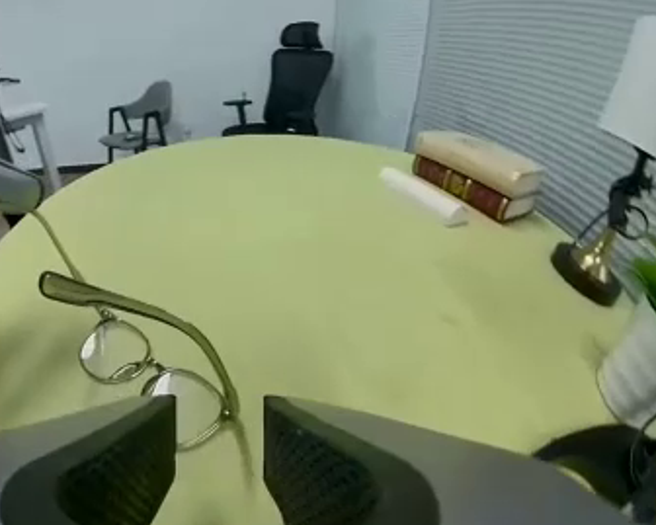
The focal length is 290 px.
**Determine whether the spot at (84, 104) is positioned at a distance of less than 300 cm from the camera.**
yes

